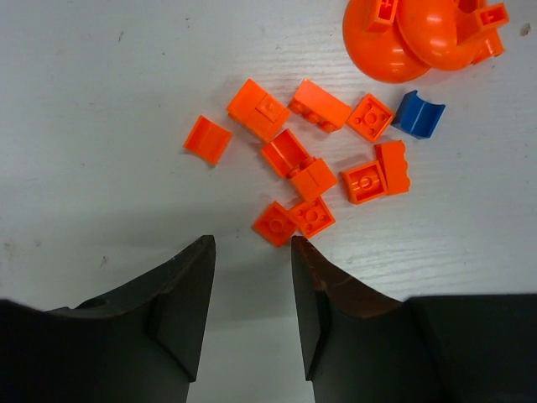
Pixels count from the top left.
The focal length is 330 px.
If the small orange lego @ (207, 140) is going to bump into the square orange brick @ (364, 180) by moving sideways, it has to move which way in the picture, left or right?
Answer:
right
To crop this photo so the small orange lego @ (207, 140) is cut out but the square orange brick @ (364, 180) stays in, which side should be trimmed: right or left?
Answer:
left
